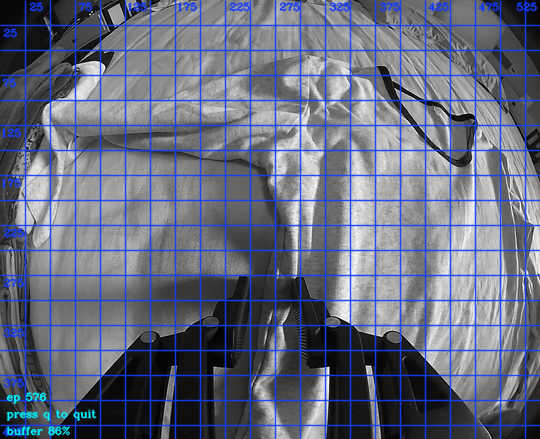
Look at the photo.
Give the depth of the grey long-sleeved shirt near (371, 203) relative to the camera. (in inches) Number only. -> 5.8
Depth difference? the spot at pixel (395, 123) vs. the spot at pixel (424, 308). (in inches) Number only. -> 2.1
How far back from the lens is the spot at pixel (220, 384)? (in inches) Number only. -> 4.3
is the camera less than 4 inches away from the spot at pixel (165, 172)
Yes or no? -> No.
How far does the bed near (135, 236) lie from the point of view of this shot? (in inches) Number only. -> 5.3
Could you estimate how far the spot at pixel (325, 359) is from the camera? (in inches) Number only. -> 2.6
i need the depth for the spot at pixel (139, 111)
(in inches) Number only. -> 5.0
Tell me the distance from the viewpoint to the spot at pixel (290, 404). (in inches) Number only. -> 4.0
